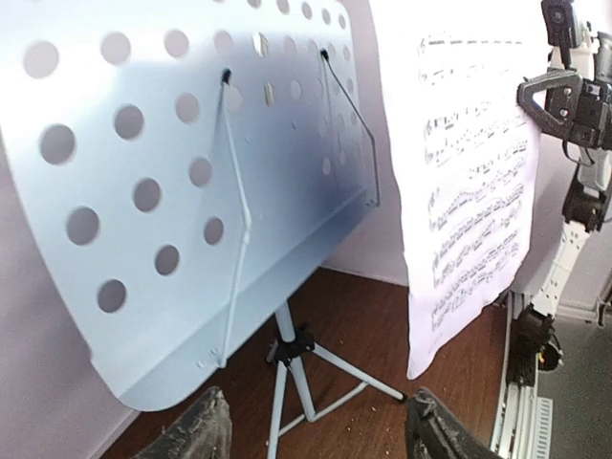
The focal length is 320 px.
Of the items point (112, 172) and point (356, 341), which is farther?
point (356, 341)

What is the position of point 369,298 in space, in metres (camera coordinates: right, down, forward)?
(0.151, 0.162, 0.862)

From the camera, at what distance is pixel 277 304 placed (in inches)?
9.68

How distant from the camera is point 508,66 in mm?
187

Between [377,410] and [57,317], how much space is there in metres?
0.65

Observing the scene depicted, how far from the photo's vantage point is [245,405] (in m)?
0.62

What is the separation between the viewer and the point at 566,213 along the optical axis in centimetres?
50.4

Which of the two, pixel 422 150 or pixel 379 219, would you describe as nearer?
pixel 422 150

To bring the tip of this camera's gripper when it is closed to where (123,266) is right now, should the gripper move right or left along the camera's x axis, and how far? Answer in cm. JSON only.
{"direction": "left", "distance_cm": 10.7}

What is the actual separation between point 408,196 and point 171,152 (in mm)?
141

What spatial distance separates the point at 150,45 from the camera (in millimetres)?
147

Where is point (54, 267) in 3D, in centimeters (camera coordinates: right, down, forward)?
(-12.6, 1.4, 12.1)

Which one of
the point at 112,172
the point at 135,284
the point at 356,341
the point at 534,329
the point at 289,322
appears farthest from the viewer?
the point at 356,341

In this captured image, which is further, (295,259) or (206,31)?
(295,259)

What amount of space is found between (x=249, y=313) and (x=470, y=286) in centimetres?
18.5

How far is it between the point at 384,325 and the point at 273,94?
25.95 inches

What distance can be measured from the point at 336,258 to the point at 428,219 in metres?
0.85

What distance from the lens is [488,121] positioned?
0.647 ft

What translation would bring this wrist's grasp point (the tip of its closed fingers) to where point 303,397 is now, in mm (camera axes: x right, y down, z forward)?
(-19, 213, 407)

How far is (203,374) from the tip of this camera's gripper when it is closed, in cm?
11.8

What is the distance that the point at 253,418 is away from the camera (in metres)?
0.59

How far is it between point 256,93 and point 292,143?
63 mm

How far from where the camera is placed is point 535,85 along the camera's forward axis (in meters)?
0.20

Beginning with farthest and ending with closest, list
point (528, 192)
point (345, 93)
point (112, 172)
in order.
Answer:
point (345, 93), point (528, 192), point (112, 172)

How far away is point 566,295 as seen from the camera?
694mm

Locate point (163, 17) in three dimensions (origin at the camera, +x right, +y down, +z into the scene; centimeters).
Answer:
(-9.1, -13.4, 14.9)

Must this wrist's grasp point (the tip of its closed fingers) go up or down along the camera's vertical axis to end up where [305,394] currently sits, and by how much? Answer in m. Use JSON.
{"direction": "down", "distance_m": 0.206}
